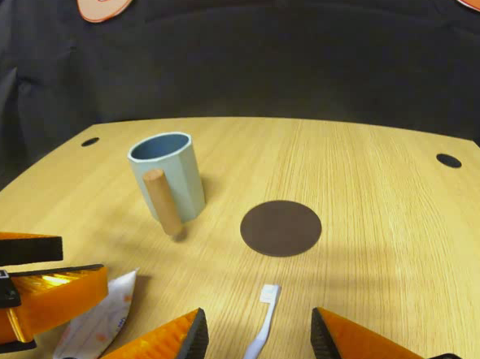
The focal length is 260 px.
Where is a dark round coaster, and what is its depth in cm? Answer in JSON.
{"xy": [279, 222], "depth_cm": 27.2}
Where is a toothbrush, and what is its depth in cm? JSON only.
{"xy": [268, 296], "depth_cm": 19.9}
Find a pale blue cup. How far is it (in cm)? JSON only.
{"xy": [159, 145], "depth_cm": 27.2}
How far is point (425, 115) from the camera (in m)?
0.427
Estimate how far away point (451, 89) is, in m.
0.355
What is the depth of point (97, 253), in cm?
24.6
